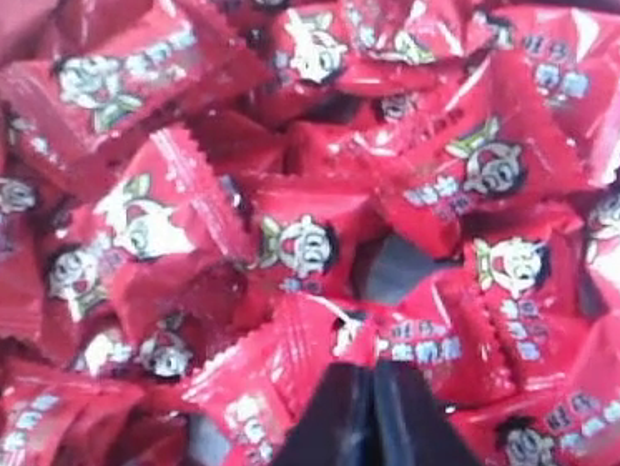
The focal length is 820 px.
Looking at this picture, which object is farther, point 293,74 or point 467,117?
point 293,74

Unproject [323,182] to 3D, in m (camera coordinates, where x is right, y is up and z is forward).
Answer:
(0.003, 0.010, 0.160)

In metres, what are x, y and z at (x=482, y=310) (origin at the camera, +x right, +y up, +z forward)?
(0.034, -0.015, 0.159)

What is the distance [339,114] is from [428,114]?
31 mm

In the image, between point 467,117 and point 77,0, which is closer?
point 467,117

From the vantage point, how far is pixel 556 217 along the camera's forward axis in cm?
15.3

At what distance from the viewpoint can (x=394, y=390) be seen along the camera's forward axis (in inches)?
4.09

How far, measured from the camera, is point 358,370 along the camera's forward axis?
0.112 m

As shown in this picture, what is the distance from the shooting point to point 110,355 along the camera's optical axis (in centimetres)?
17.6

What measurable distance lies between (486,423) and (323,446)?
70 millimetres

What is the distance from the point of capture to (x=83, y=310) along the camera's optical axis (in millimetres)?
175

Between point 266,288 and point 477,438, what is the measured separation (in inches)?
2.00

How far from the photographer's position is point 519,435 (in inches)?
5.98

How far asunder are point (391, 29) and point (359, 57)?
0.035ft

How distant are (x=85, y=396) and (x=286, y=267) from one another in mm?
48

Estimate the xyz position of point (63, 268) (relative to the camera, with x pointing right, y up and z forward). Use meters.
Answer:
(-0.051, -0.007, 0.178)

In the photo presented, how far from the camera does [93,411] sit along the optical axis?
168mm

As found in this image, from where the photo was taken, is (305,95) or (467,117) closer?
(467,117)

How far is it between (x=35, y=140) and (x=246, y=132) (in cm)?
4.4

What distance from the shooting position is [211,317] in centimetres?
18.3

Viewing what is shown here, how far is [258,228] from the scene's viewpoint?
0.163 meters
